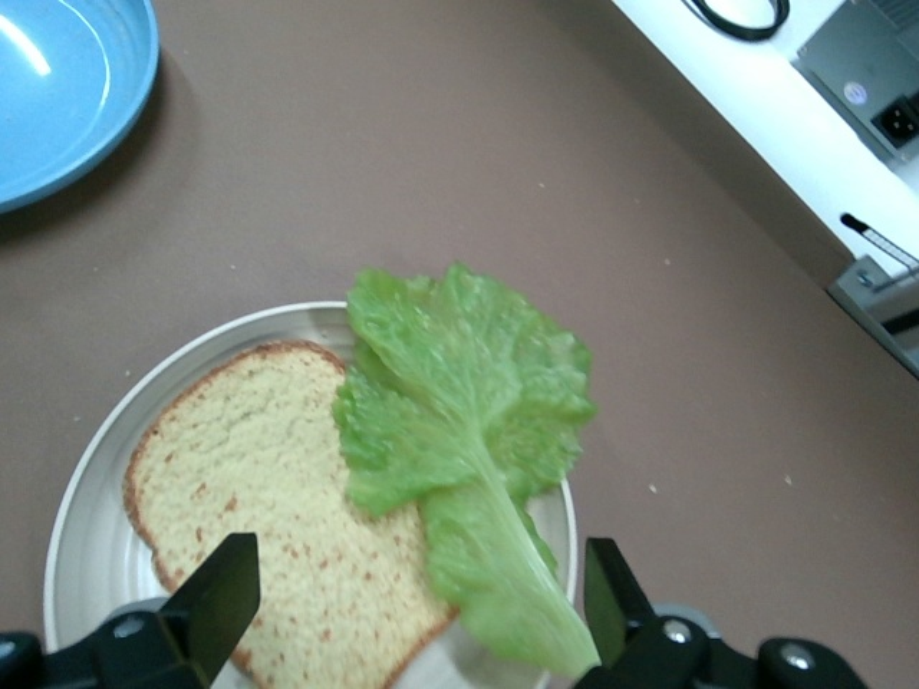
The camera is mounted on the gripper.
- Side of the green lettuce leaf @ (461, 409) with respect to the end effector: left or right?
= right
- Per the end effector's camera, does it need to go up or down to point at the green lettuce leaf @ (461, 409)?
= up
